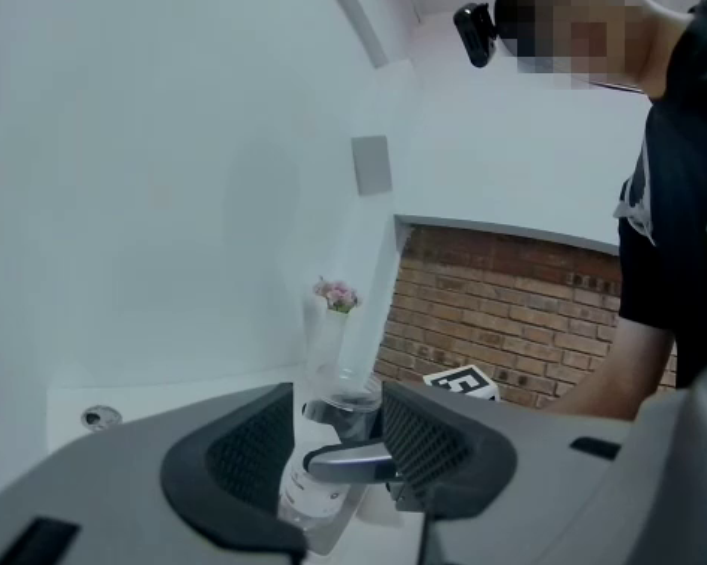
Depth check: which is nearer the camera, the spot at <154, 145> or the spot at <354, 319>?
The spot at <154, 145>.

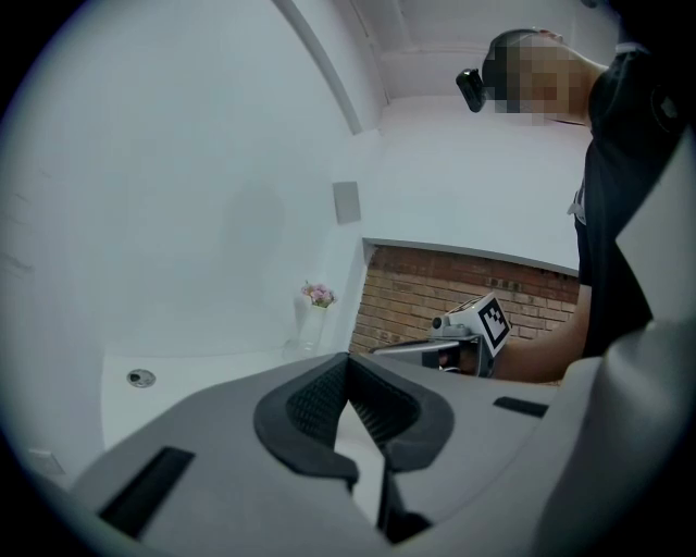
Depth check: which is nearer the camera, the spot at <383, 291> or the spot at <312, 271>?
The spot at <312, 271>.

